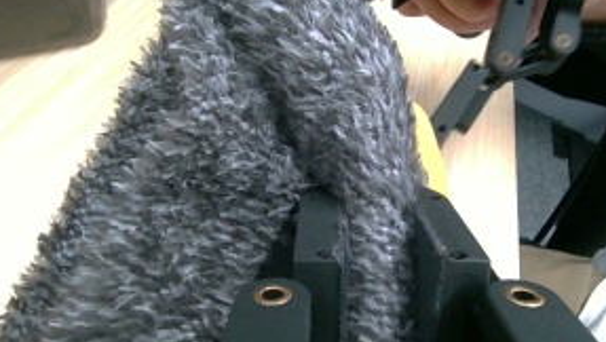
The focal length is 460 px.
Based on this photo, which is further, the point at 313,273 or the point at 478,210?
the point at 478,210

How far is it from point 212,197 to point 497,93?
328 mm

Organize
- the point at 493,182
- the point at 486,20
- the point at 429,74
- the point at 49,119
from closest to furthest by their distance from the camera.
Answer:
the point at 486,20 → the point at 49,119 → the point at 493,182 → the point at 429,74

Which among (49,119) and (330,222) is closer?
(330,222)

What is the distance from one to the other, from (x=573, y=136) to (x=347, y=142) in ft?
5.423

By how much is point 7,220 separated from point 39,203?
0.048 ft

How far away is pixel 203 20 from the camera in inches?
3.54

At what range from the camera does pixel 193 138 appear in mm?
90

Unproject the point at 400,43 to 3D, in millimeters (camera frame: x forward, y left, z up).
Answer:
(379, -80, 105)

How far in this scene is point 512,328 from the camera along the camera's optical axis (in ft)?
0.195

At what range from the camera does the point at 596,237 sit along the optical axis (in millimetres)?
489

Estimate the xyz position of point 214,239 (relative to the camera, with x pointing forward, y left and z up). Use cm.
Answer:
(9.3, 1.8, -1.4)

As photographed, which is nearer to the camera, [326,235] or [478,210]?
[326,235]

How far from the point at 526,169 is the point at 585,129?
0.274 meters

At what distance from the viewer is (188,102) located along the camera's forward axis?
0.089 meters

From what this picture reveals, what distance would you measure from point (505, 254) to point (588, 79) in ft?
3.997

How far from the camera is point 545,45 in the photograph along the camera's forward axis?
169 millimetres

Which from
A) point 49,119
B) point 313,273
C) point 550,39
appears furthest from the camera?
point 49,119

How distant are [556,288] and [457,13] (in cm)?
24.9

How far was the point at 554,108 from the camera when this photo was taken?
142.9cm

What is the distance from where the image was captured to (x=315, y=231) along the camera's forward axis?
0.081 m

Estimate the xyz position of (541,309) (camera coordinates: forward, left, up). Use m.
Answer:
(0.063, -0.034, -0.020)

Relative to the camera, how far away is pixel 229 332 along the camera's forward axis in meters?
0.061
